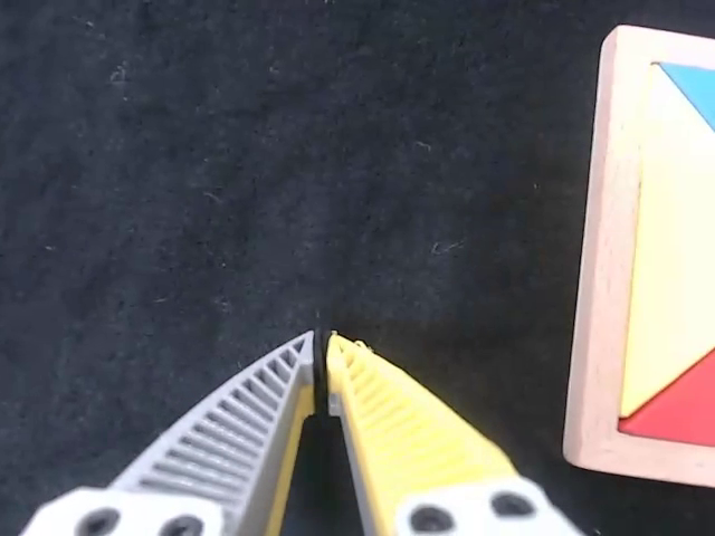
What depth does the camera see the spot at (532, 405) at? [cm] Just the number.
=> 13.3
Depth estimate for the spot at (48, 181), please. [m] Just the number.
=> 0.142
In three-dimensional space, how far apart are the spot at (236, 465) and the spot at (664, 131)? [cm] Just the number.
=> 13.3
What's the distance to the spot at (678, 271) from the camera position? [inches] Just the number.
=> 5.1
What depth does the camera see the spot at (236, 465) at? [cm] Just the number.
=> 8.4
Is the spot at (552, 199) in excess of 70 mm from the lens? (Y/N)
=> Y
